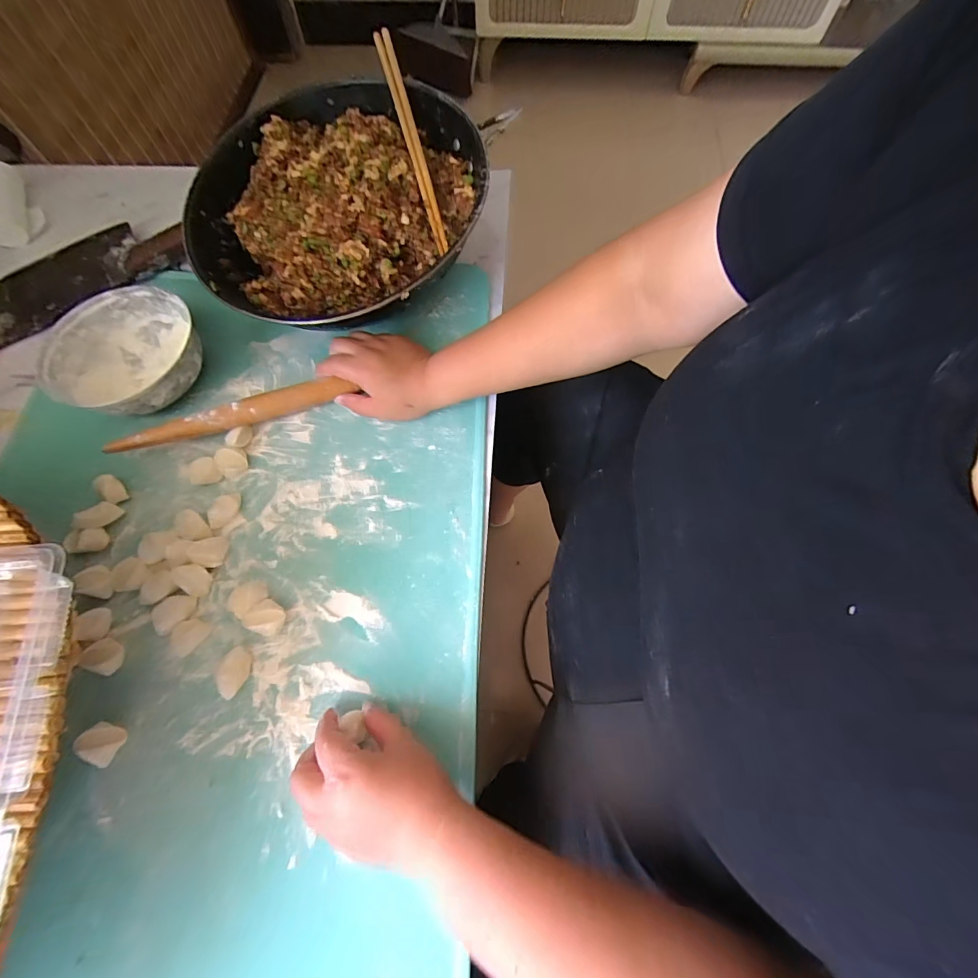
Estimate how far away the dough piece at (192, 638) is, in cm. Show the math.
Opposite edges: (172, 652), (203, 620)
Actual size ≈ 3.8 cm
Size in the image = √((203 - 172)² + (652 - 620)²) = 45 px
Focal length ≈ 430 px
Distance from the camera = focal length × actual size / size in the image = 430 × 3.8 / 45 = 36.3 cm
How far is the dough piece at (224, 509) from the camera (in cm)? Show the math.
Opposite edges: (239, 494), (210, 527)
Actual size ≈ 4.1 cm
Size in the image = √((239 - 210)² + (527 - 494)²) = 44 px
Distance from the camera = focal length × actual size / size in the image = 430 × 4.1 / 44 = 40.1 cm
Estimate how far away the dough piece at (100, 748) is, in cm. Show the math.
Opposite edges: (112, 724), (85, 763)
Actual size ≈ 3.7 cm
Size in the image = √((112 - 85)² + (763 - 724)²) = 47 px
Distance from the camera = focal length × actual size / size in the image = 430 × 3.7 / 47 = 33.9 cm
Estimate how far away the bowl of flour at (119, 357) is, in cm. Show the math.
Opposite edges: (38, 358), (202, 358)
Actual size ≈ 17.3 cm
Size in the image = 202 - 38 = 164 px
Distance from the camera = focal length × actual size / size in the image = 430 × 17.3 / 164 = 45.4 cm
